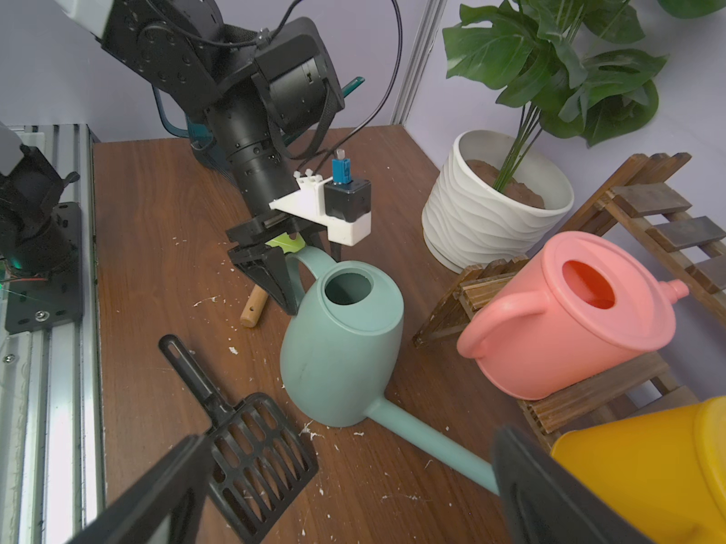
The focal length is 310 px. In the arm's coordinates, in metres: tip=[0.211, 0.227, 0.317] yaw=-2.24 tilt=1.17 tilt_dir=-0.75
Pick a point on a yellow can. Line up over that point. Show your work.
Yellow can: at (673, 465)
Going straight down, the gripper lands at: (293, 517)
Offset right in the image ≈ 0.198 m
Offset up in the image ≈ 0.011 m
Image right, in the arm's axes = (cos(yaw), sin(yaw)) = (cos(-2.24), sin(-2.24)) = (-0.620, -0.784)
Image up, in the arm's axes = (-sin(yaw), cos(yaw)) = (0.784, -0.620)
Move = offset right × image right + offset up × image up = 0.198 × (-0.620, -0.784) + 0.011 × (0.784, -0.620) = (-0.114, -0.162) m
Target = tip + move = (0.211, 0.227) + (-0.114, -0.162) = (0.097, 0.065) m
Distance to move = √((-0.114)² + (-0.162)²) = 0.198 m
Lined up already (within 0.02 m)? 0.198 ≥ 0.02, so no
